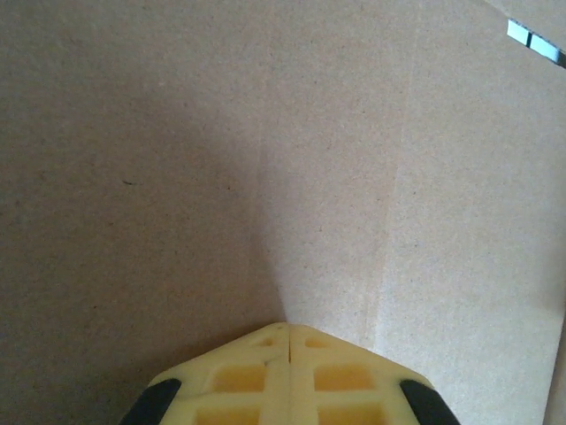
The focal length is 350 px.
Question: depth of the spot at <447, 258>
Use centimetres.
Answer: That's 13.7 centimetres.

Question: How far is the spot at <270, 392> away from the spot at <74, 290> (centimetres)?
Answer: My estimate is 4.0 centimetres.

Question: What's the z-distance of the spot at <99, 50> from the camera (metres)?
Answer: I'd say 0.063 metres.

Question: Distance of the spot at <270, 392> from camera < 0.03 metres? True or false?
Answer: False.

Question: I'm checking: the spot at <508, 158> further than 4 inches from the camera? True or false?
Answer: True.

